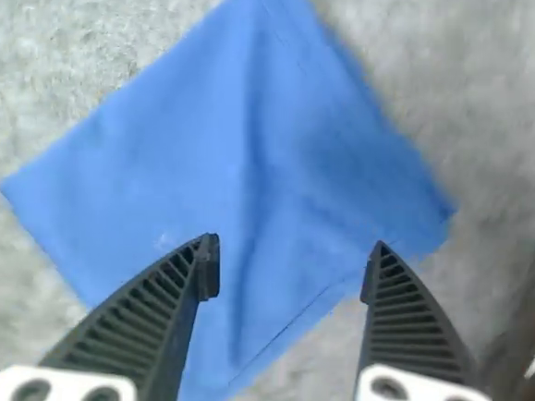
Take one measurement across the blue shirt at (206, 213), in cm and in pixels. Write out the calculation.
Actual size ≈ 18.2 cm
Edges: (85, 303), (372, 92)
Apparent size = sqrt((372 - 85)^2 + (303 - 92)^2) = 356 px
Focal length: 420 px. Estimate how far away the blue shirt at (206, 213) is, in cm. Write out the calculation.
Distance from the camera = focal length * actual size / apparent size = 420 * 18.2 / 356 = 21.5 cm
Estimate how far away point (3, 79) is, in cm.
21.6
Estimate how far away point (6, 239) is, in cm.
21.7
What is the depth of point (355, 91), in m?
0.209
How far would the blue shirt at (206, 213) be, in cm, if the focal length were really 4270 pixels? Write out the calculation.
Distance from the camera = focal length * actual size / apparent size = 4270 * 18.2 / 356 = 218.3 cm
